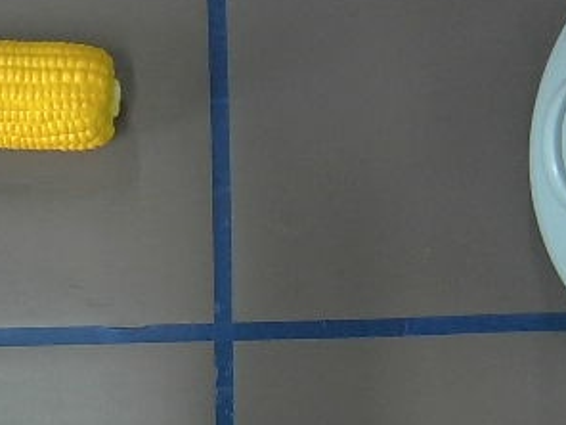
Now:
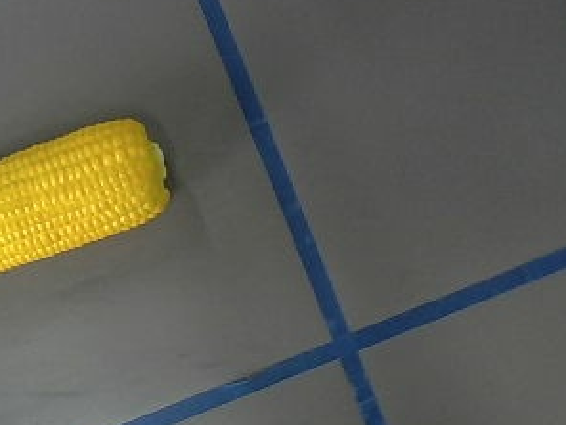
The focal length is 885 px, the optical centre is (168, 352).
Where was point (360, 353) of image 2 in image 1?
[234, 343]
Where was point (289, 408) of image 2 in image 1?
[152, 369]
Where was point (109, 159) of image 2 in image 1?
[68, 77]
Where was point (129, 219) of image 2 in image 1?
[67, 139]
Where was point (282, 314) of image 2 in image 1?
[176, 282]
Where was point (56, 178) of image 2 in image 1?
[13, 76]
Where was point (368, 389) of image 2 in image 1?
[228, 378]
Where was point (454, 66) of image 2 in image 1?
[409, 118]
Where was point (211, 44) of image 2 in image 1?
[202, 15]
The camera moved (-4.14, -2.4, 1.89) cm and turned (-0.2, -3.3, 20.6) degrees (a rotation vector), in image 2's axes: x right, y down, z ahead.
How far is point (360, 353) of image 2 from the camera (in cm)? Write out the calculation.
In image 1: (234, 343)
Lens distortion: small
Corrected for the turn = (234, 343) rotated by (0.2, 3.3, -20.6) degrees = (276, 308)
Disparity in x = 276 - 360 = -84 px
Pixels from centre = 276 - 168 = 108 px
Depth = (focal length * move right - pixels from centre * move ahead) / disparity = (885 * (-4.14) - 108 * 1.89) / (-84) = (-3663.9 - 204.12) / (-84) = -3868.02 / (-84) = 46.0 cm
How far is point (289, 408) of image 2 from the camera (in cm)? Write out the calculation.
In image 1: (152, 369)
Lens distortion: small
Corrected for the turn = (152, 369) rotated by (0.2, 3.3, -20.6) degrees = (208, 361)
Disparity in x = 208 - 289 = -81 px
Pixels from centre = 208 - 168 = 40 px
Depth = (focal length * move right - pixels from centre * move ahead) / disparity = (885 * (-4.14) - 40 * 1.89) / (-81) = (-3663.9 - 75.6) / (-81) = -3739.5 / (-81) = 46.2 cm
